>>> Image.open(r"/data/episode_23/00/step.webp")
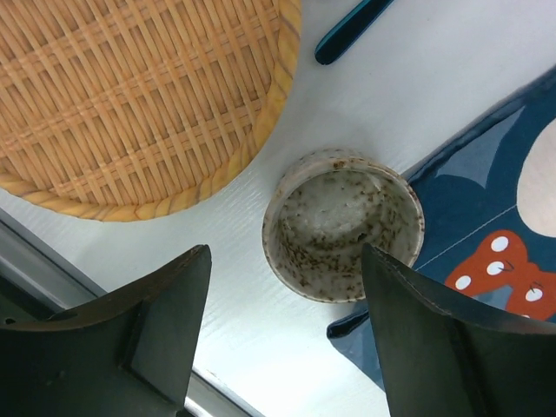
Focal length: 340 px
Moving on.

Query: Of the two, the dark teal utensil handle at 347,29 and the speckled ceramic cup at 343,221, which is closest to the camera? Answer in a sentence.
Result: The closer one is the dark teal utensil handle.
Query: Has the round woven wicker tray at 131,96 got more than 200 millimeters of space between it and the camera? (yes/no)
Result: no
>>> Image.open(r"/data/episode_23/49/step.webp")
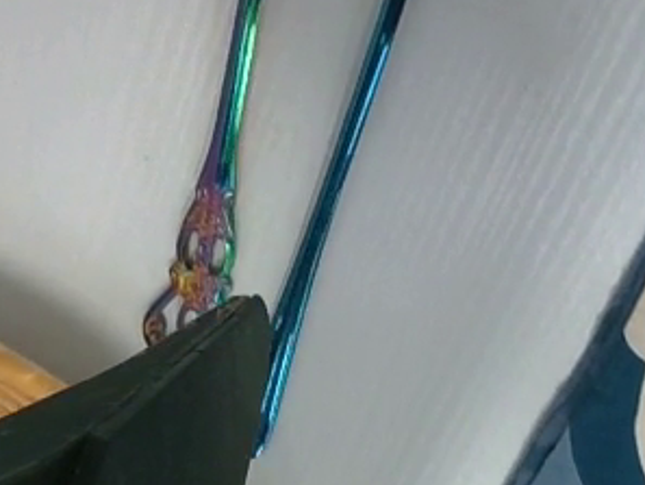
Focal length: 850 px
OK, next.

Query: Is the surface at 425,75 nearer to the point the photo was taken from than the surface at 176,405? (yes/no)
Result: no
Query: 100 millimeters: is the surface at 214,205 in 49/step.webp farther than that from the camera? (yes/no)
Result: yes
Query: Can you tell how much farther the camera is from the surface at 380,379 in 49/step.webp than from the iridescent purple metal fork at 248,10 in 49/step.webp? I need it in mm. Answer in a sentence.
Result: The gap is 43 millimeters.
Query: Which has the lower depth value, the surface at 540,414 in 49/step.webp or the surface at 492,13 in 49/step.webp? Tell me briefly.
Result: The surface at 492,13 in 49/step.webp.
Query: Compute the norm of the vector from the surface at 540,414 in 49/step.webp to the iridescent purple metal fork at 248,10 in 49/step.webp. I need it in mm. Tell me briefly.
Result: Looks like 128 millimeters.
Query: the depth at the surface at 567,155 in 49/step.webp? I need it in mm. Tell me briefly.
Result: Depth: 191 millimeters.
